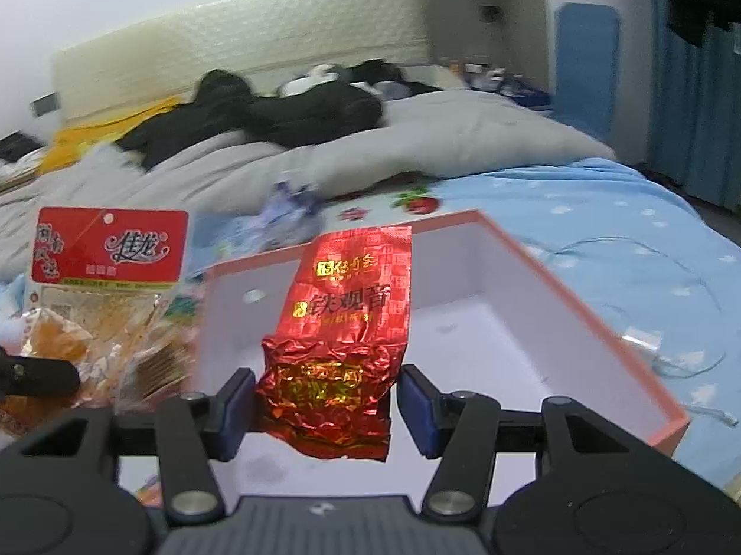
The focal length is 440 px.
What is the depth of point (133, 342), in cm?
20.5
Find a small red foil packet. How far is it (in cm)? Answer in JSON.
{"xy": [335, 350], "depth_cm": 14.1}
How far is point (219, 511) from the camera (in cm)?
5.5
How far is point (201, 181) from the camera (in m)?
0.793
